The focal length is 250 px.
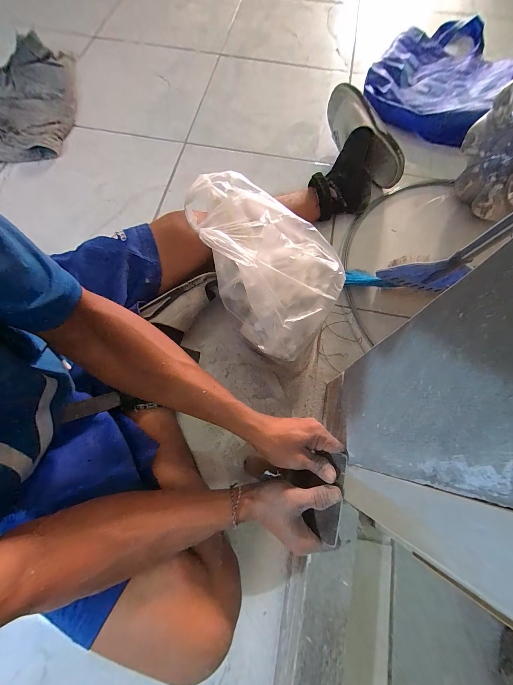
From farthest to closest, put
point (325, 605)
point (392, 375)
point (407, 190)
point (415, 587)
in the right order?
point (407, 190), point (415, 587), point (325, 605), point (392, 375)

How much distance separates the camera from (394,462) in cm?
19.3

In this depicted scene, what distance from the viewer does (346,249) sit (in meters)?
0.58

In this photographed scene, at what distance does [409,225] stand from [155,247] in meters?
0.55

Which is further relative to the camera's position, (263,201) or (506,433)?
(263,201)

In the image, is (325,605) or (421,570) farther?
(421,570)

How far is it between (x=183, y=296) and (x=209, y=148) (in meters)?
0.49

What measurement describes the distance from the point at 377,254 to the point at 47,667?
88.3cm

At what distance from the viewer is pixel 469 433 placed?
5.18 inches

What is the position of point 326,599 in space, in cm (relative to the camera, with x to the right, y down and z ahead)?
(9.2, 34.3, 30.6)

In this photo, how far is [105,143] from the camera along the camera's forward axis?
28.33 inches

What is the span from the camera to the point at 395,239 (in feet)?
1.96

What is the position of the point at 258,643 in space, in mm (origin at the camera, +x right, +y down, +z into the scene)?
(2, 427, 321)

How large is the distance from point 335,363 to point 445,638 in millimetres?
439

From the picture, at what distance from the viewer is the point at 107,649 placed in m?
0.24

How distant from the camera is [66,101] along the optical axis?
0.74 m

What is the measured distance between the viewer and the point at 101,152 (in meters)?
0.71

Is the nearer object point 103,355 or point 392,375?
point 392,375

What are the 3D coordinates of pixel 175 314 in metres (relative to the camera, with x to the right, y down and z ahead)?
(-0.138, -0.040, 0.440)

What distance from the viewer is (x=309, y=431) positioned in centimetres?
29.3

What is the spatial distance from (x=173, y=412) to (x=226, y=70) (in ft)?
3.33

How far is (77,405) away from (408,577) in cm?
55.4

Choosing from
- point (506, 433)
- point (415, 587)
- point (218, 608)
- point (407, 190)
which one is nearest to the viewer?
point (506, 433)
